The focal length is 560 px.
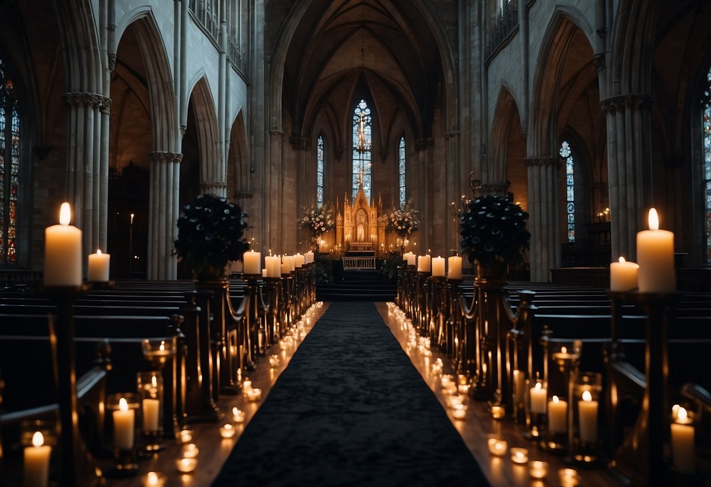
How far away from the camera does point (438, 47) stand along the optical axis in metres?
23.5

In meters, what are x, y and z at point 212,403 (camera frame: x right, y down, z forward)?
(-1.08, 1.20, 4.21)

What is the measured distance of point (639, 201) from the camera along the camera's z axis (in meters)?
10.1

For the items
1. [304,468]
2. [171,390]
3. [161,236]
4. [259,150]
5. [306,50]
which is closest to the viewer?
[304,468]

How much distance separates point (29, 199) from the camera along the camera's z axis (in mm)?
15953

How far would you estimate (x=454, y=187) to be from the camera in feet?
68.8

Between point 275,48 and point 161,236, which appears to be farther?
point 275,48

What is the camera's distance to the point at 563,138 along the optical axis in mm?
24010

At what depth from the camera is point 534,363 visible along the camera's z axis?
4.60 metres

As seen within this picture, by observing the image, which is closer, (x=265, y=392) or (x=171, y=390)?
(x=171, y=390)

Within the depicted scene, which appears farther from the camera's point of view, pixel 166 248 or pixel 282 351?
pixel 166 248

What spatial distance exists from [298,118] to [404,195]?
304 inches

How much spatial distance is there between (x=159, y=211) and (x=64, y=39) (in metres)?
4.93

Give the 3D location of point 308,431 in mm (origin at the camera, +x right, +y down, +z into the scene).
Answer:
(-325, 1294, 3860)

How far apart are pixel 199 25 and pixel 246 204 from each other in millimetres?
7375

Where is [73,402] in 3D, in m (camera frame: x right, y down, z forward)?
(-1.32, 0.74, 2.61)

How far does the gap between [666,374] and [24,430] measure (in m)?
2.95

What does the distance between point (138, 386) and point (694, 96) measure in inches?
793

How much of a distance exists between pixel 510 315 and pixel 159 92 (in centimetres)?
1198

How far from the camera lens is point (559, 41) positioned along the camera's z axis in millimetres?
13484

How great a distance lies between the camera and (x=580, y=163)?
79.2 feet

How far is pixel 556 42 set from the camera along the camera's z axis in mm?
13531

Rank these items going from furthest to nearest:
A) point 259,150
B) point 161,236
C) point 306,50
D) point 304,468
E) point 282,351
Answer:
point 306,50 > point 259,150 > point 161,236 > point 282,351 > point 304,468
